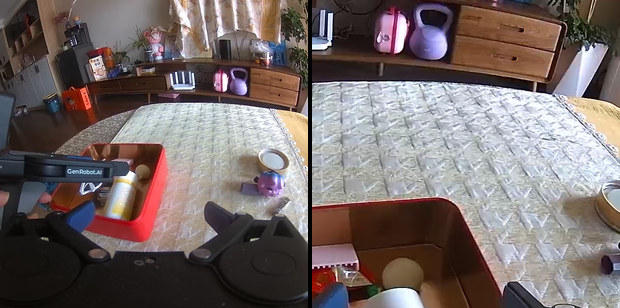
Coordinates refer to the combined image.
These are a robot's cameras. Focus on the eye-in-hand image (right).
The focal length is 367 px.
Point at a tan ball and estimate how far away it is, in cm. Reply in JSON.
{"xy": [403, 273], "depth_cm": 26.2}
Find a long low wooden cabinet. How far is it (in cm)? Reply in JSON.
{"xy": [503, 38], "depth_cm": 153.5}
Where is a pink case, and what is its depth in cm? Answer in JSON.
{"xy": [391, 31], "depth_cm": 150.4}
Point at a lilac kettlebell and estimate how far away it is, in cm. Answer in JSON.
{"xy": [430, 32], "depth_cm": 152.5}
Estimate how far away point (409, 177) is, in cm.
39.6
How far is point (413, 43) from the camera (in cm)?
157.4
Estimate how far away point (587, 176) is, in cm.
45.3
